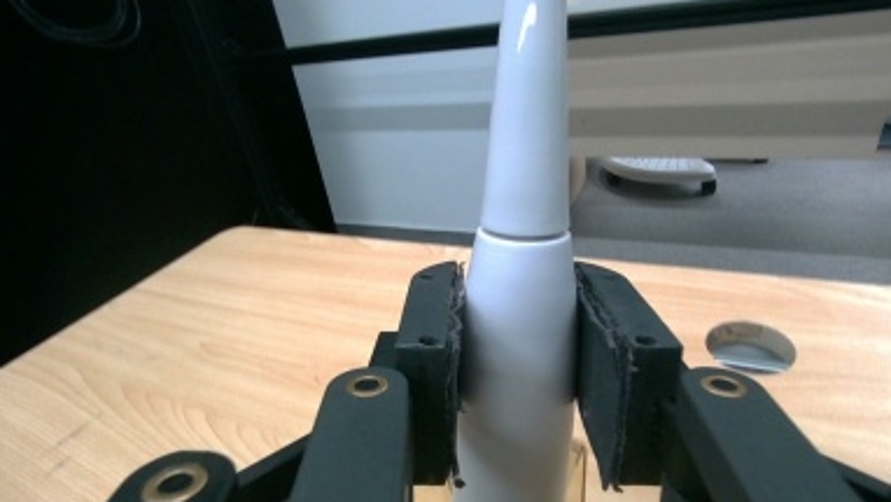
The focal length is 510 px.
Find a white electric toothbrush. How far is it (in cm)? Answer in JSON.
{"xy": [516, 386], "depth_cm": 9.0}
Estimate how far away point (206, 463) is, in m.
0.06
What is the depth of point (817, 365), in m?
0.29
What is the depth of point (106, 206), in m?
1.24
